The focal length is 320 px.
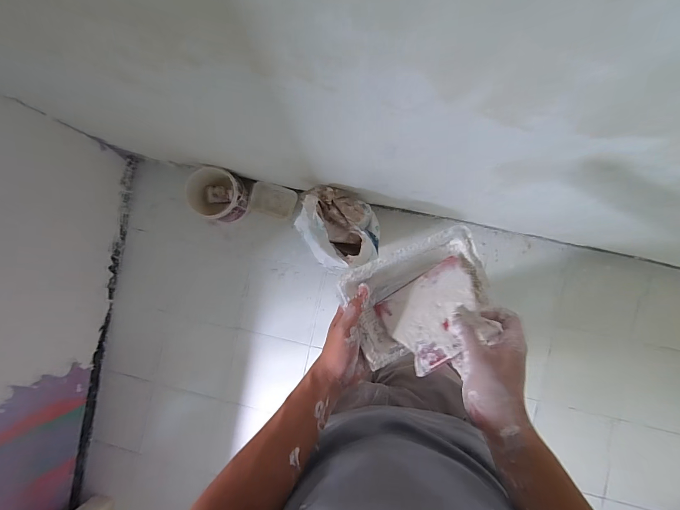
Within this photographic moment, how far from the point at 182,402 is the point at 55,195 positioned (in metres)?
0.885

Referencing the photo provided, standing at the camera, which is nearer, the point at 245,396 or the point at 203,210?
the point at 203,210

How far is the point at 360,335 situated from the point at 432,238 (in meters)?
0.151

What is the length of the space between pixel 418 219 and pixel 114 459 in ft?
5.095

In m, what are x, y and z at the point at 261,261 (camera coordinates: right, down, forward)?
(-0.313, 0.025, 1.293)

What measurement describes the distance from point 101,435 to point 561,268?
192.5 cm

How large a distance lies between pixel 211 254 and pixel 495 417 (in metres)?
1.166

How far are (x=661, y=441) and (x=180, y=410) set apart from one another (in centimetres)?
187.9

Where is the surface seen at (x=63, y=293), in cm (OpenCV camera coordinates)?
(-95.7, 13.3, 112.3)

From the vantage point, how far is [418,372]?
0.394 metres

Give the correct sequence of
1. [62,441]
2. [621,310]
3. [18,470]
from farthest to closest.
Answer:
[621,310], [62,441], [18,470]

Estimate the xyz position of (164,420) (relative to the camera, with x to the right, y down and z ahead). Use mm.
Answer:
(-710, 671, 1316)

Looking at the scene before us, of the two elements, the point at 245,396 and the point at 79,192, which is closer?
the point at 79,192

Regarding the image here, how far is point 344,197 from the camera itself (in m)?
1.019

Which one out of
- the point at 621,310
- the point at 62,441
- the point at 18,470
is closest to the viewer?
the point at 18,470

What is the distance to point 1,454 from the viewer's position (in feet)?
3.094

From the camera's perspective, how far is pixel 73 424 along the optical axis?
45.65 inches

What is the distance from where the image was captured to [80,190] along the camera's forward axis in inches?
44.67

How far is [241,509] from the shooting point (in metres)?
0.331

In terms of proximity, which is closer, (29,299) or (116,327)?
(29,299)

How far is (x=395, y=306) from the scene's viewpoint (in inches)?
16.87

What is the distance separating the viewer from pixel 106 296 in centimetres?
127.5

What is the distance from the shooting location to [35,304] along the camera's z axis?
1.046m
